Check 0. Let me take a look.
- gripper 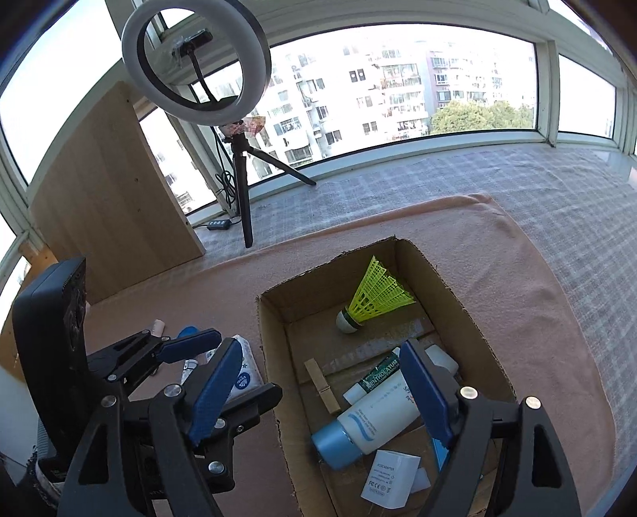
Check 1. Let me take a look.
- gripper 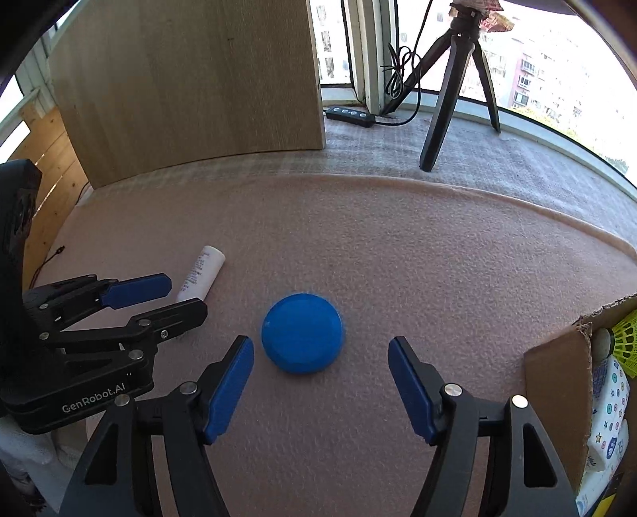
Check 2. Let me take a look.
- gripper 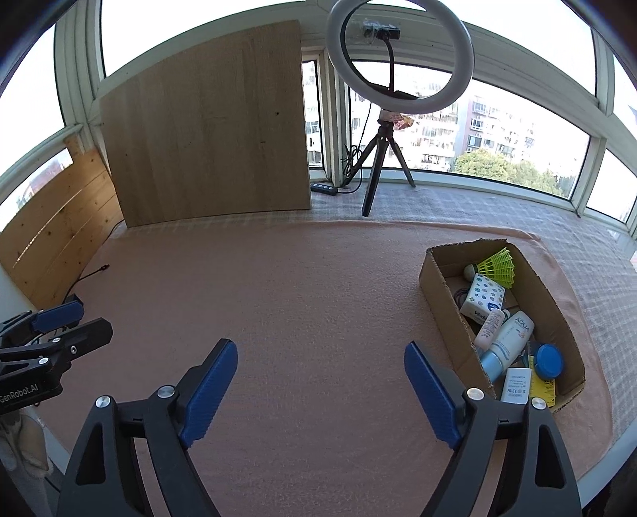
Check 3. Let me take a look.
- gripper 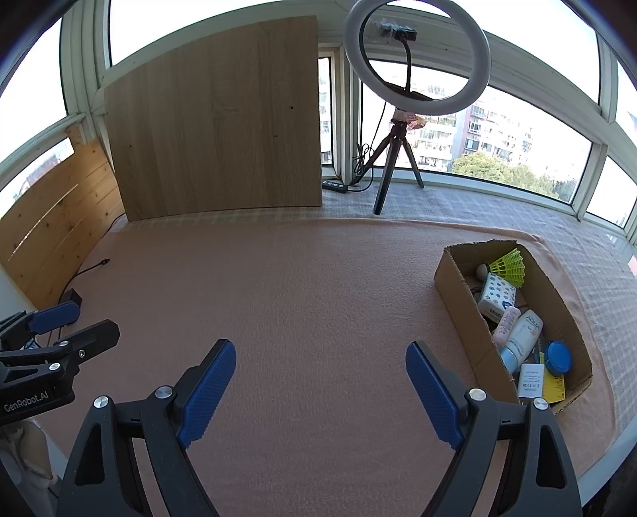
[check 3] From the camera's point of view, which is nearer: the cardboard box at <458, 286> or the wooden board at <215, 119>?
The cardboard box.

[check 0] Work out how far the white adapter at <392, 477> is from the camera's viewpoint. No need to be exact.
~0.13m.

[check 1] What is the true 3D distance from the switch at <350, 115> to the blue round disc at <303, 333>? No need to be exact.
~0.28m.

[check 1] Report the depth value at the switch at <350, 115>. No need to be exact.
~0.27m.

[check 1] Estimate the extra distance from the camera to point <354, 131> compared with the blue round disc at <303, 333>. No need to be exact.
~0.12m.

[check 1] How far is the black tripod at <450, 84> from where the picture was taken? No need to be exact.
~0.16m.

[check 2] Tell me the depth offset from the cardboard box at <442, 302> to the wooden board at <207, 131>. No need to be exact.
~0.13m.

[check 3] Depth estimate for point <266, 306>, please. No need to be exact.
~0.33m.

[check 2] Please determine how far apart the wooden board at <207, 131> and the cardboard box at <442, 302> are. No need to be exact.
~0.52m.

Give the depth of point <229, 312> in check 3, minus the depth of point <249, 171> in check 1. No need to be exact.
0.07m.

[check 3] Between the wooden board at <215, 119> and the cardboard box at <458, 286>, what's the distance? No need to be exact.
~0.52m.

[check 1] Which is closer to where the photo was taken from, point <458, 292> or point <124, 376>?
Point <124, 376>.

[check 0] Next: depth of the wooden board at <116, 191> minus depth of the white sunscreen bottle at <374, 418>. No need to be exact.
~0.17m.

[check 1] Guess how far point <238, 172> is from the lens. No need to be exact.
~0.25m.

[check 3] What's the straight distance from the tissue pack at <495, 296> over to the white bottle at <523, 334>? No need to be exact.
~0.07m.

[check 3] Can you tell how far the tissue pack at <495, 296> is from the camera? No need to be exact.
~0.26m.

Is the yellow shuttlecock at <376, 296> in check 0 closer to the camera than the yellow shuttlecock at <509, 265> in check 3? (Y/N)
Y.

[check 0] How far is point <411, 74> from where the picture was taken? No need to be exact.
~0.36m.

